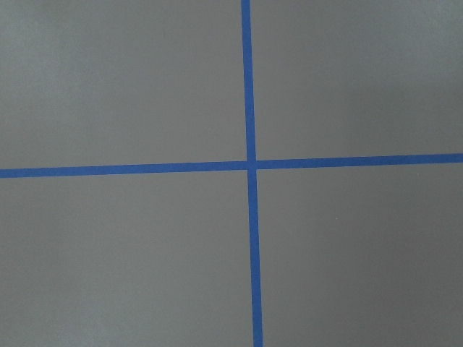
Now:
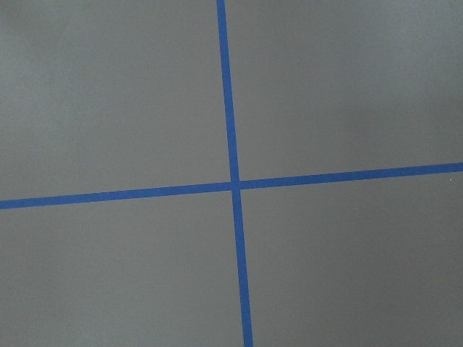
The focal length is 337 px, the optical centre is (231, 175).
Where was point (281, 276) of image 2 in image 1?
[295, 260]
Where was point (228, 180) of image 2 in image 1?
[245, 159]
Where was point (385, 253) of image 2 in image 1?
[403, 242]
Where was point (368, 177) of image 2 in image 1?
[391, 163]
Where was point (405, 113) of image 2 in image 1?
[434, 97]
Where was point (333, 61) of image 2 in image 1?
[362, 37]
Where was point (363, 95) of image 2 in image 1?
[391, 76]
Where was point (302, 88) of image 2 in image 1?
[326, 65]
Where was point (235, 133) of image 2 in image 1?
[254, 110]
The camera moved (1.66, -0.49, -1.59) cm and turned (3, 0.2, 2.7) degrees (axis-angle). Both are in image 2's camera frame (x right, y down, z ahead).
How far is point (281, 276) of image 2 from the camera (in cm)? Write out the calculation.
Same point in image 1: (295, 260)
Lens distortion: small
Corrected for the turn = (295, 260) rotated by (-3, -0.2, -2.7) degrees = (299, 276)
Parallax in x = 299 - 281 = 18 px
Pixels from centre = 299 - 231 = 68 px
Depth = (focal length * move right - pixels from centre * move ahead) / parallax = (337 * 1.66 - 68 * (-1.59)) / 18 = (559.42 - (-108.12)) / 18 = 667.54 / 18 = 37.1 cm
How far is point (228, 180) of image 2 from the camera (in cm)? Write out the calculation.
Same point in image 1: (245, 159)
Lens distortion: small
Corrected for the turn = (245, 159) rotated by (-3, -0.2, -2.7) degrees = (243, 176)
Parallax in x = 243 - 228 = 15 px
Pixels from centre = 243 - 231 = 12 px
Depth = (focal length * move right - pixels from centre * move ahead) / parallax = (337 * 1.66 - 12 * (-1.59)) / 15 = (559.42 - (-19.08)) / 15 = 578.5 / 15 = 38.6 cm
